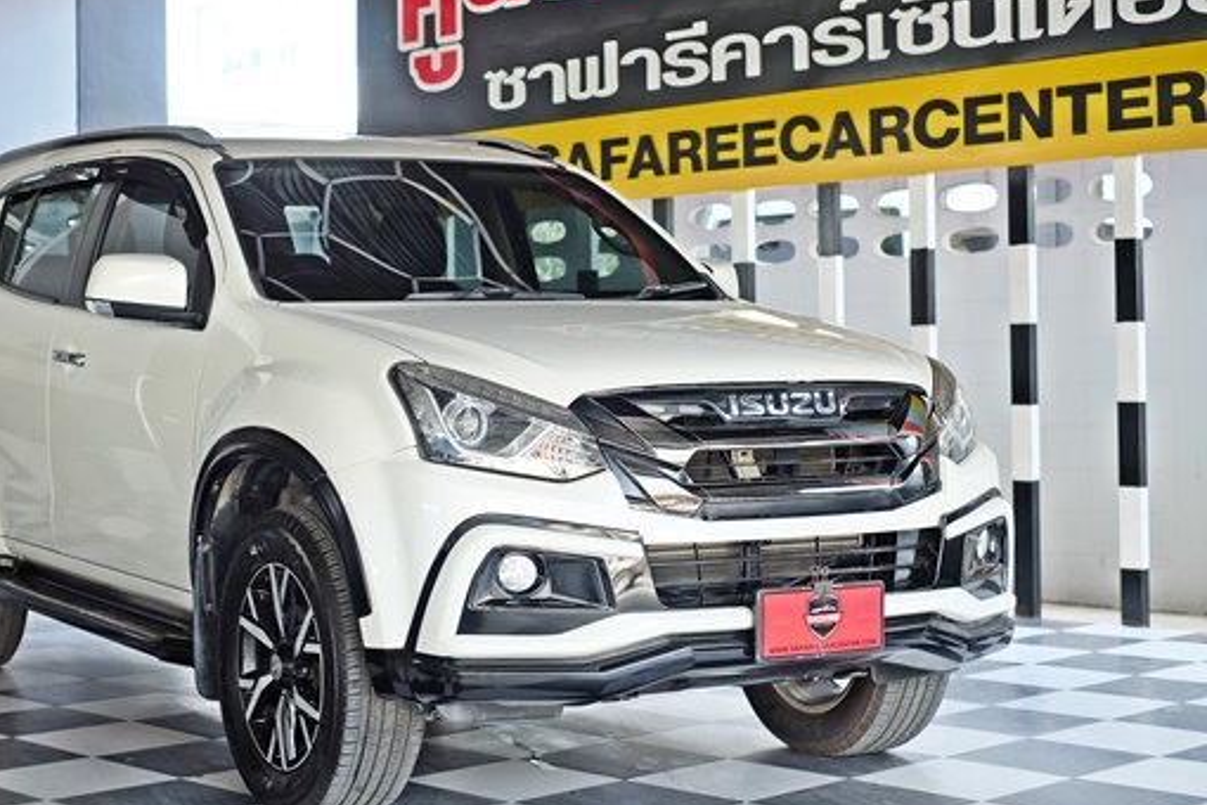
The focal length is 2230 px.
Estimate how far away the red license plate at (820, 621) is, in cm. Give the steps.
Edge pixels: (755, 625), (884, 615)
True size ≈ 28.2 cm
Size in the image = √((884 - 755)² + (625 - 615)²) = 129 px
Distance from the camera = focal length × true size / size in the image = 2230 × 28.2 / 129 = 487.5 cm
